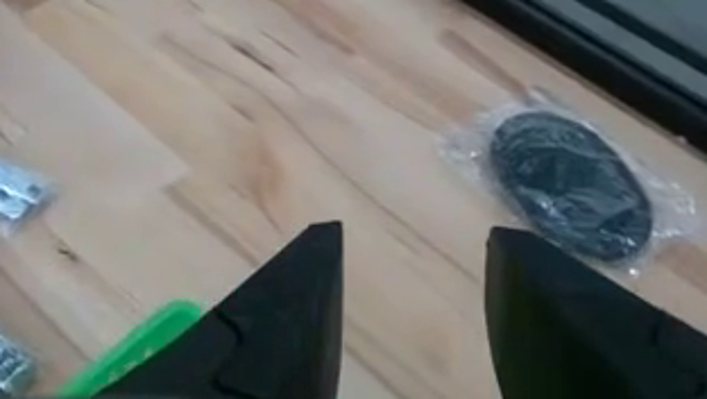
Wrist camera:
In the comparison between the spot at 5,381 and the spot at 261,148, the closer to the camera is the spot at 5,381.
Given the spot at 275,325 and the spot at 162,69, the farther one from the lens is the spot at 162,69.
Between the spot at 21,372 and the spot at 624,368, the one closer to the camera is the spot at 624,368.
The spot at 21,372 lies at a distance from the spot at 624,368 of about 28 centimeters.
